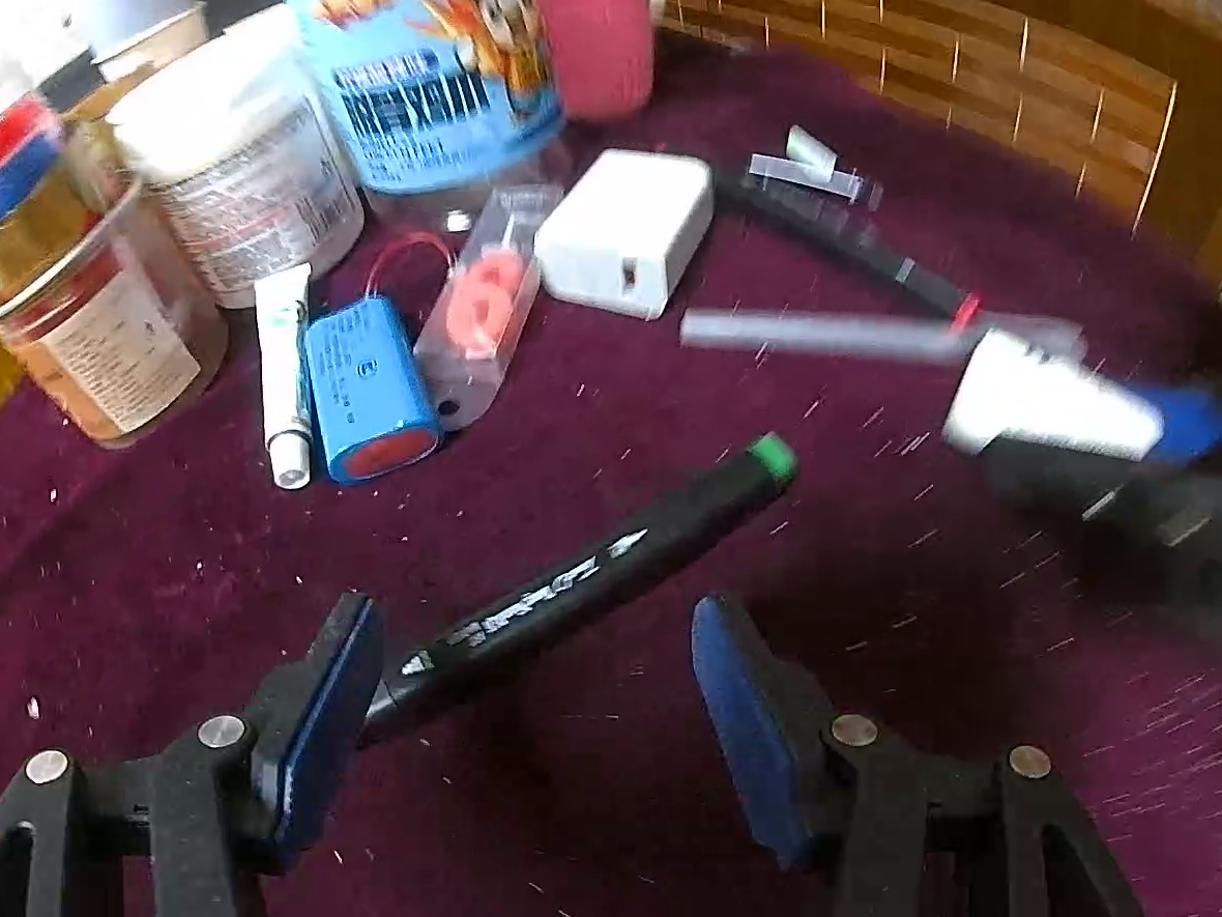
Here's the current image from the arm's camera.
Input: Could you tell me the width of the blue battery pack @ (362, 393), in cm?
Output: The physical width of the blue battery pack @ (362, 393) comes out to 3.5 cm.
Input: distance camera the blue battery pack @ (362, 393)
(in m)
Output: Along the camera's viewing axis, the blue battery pack @ (362, 393) is 0.190 m out.
